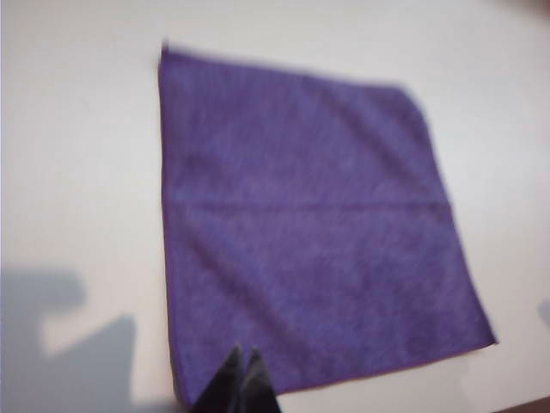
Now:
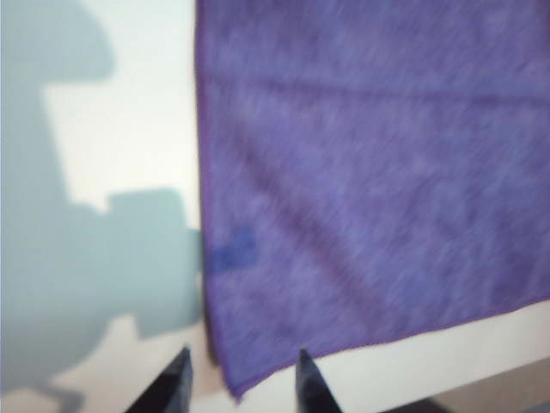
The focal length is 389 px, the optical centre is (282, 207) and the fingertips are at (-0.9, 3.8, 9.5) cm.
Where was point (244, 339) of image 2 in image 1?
[200, 374]
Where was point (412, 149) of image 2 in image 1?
[308, 239]
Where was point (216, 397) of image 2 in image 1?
out of view
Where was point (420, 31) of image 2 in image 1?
[297, 172]
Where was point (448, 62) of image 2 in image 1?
[320, 187]
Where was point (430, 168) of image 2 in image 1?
[325, 250]
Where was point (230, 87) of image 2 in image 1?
[181, 209]
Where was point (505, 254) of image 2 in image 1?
[407, 311]
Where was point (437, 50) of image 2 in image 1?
[311, 181]
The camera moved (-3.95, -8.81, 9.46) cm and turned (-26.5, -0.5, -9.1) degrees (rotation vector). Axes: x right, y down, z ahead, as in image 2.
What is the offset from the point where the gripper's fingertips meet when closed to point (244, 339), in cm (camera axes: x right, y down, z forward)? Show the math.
Match in image 1: (200, 374)
Lens distortion: small
With the camera's turn undone = (200, 374) rotated by (26.5, 0.5, 9.1) degrees = (200, 172)
Parallax in y = 172 - 339 = -167 px
Pixels from centre = 172 - 207 = -35 px
Depth = (focal length * move down - pixels from centre * move ahead) / parallax = (389 * (-8.81) - (-35) * 9.46) / (-167) = (-3427.09 - (-331.1)) / (-167) = -3095.99 / (-167) = 18.5 cm
Right of the camera = (x - centre x) * depth / focal length = (244 - 282) * 18.5 / 389 = -1.8 cm
Down from the camera = (y - centre y) * depth / focal length = (339 - 207) * 18.5 / 389 = 6.3 cm
From the fingertips = (right, down, depth) - fingertips = (-1.8, 6.3, 18.5) - (-0.9, 3.8, 9.5) = (-0.9, 2.5, 9.0) cm
Would closing now pinch that exact spot? no
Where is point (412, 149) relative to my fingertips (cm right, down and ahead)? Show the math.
Match in image 1: (308, 239)
Lens distortion: small
With the camera's turn undone = (308, 239) rotated by (26.5, 0.5, 9.1) degrees = (323, 57)
Parallax in y = 57 - 149 = -92 px
Pixels from centre = 57 - 207 = -150 px
Depth = (focal length * move down - pixels from centre * move ahead) / parallax = (389 * (-8.81) - (-150) * 9.46) / (-92) = (-3427.09 - (-1419)) / (-92) = -2008.09 / (-92) = 21.8 cm
Right of the camera = (x - centre x) * depth / focal length = (412 - 282) * 21.8 / 389 = 7.3 cm
Down from the camera = (y - centre y) * depth / focal length = (149 - 207) * 21.8 / 389 = -3.3 cm
From the fingertips = (right, down, depth) - fingertips = (7.3, -3.3, 21.8) - (-0.9, 3.8, 9.5) = (8.2, -7.1, 12.3) cm
Would closing now pinch that exact spot? no
